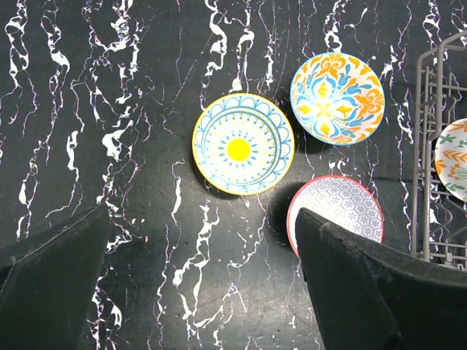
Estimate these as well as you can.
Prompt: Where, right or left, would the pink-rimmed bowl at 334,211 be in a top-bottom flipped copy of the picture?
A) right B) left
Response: A)

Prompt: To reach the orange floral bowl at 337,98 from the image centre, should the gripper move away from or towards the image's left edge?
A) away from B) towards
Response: A)

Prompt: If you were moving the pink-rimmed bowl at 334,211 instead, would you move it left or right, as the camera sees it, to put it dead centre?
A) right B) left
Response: B)

